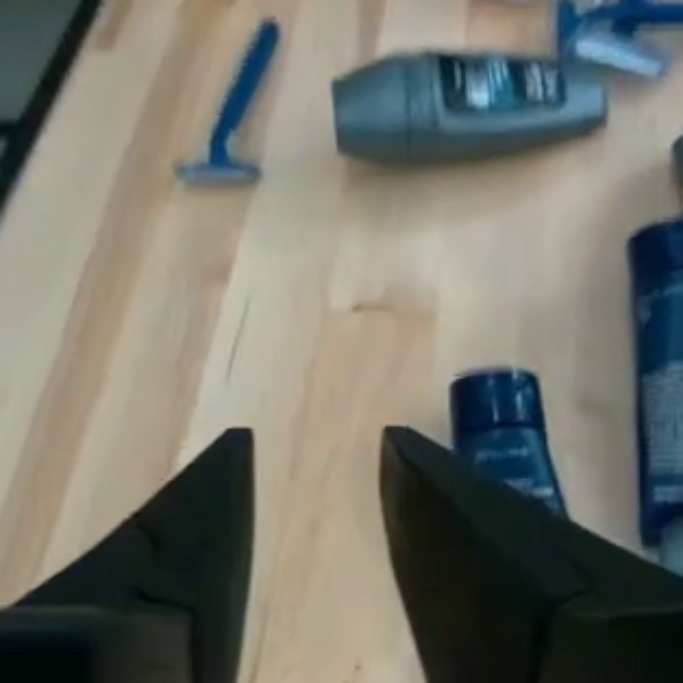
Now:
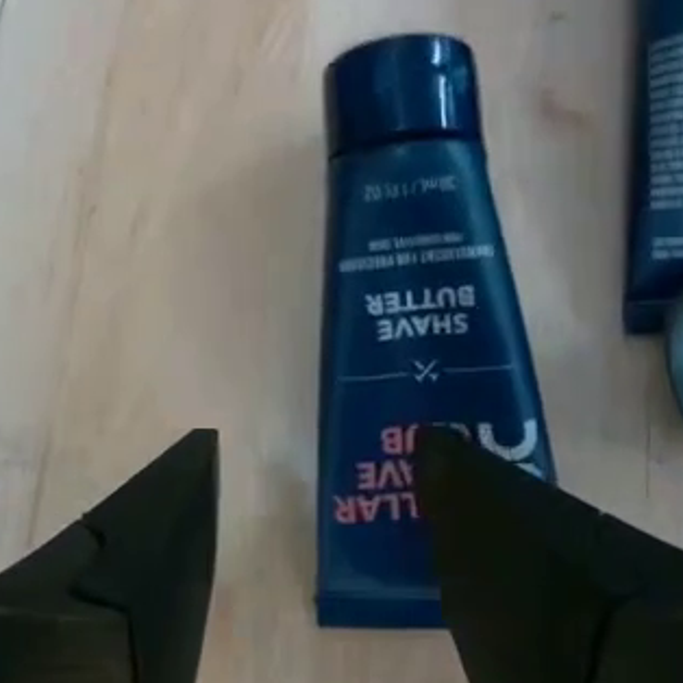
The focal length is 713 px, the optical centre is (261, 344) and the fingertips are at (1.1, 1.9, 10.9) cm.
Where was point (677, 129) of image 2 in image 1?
[661, 426]
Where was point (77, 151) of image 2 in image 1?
[290, 414]
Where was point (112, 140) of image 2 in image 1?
[313, 408]
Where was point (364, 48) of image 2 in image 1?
[473, 377]
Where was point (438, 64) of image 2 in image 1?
[517, 386]
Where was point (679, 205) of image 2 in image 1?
[668, 471]
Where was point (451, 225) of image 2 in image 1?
[526, 474]
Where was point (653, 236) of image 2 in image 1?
[654, 487]
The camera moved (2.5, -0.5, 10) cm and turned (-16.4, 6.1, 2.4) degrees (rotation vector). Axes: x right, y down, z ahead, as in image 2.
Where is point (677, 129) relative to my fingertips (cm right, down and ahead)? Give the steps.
In image 1: (661, 426)
Lens distortion: small
Without the rotation = (661, 426) rotated by (16.4, -6.1, -2.4) degrees = (569, 207)
Parallax in x = 569 - 677 = -108 px
Pixels from centre = 569 - 261 = 308 px
Depth = (focal length × move right - pixels from centre × move ahead) / parallax = (713 × 2.5 - 308 × 10) / (-108) = (1782.5 - 3080) / (-108) = -1297.5 / (-108) = 12.0 cm
Right of the camera = (x - centre x) × depth / focal length = (677 - 261) × 12.0 / 713 = 7.0 cm
Down from the camera = (y - centre y) × depth / focal length = (129 - 344) × 12.0 / 713 = -3.6 cm
From the fingertips = (right, down, depth) - fingertips = (7.0, -3.6, 12.0) - (1.1, 1.9, 10.9) = (5.9, -5.5, 1.1) cm
Between the fingers? no
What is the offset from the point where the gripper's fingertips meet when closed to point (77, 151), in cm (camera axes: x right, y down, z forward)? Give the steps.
In image 1: (290, 414)
Lens distortion: small
Without the rotation = (290, 414) rotated by (16.4, -6.1, -2.4) degrees = (212, 208)
Parallax in x = 212 - 77 = 135 px
Pixels from centre = 212 - 261 = -49 px
Depth = (focal length × move right - pixels from centre × move ahead) / parallax = (713 × 2.5 - (-49) × 10) / 135 = (1782.5 - (-490)) / 135 = 2272.5 / 135 = 16.8 cm
Right of the camera = (x - centre x) × depth / focal length = (77 - 261) × 16.8 / 713 = -4.3 cm
Down from the camera = (y - centre y) × depth / focal length = (151 - 344) × 16.8 / 713 = -4.5 cm
From the fingertips = (right, down, depth) - fingertips = (-4.3, -4.5, 16.8) - (1.1, 1.9, 10.9) = (-5.4, -6.4, 5.9) cm
Between the fingers? no
